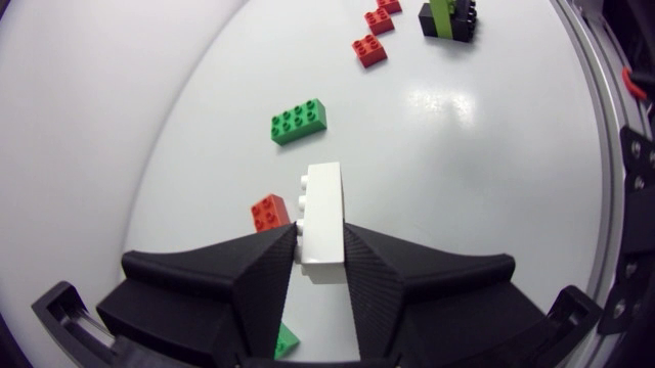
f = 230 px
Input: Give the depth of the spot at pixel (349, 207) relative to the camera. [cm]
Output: About 20.4 centimetres from the camera.
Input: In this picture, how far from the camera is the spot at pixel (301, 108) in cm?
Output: Its depth is about 25.1 centimetres.
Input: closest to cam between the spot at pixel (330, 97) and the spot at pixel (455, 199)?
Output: It's the spot at pixel (455, 199).
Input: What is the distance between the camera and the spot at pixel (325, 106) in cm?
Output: I'd estimate 26.2 centimetres.
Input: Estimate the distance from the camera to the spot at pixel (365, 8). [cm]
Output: The camera is 29.9 centimetres from the spot at pixel (365, 8).
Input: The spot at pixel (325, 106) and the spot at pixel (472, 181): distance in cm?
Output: My estimate is 17.5 centimetres.
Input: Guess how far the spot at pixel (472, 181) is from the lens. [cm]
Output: 15.5 centimetres, roughly.
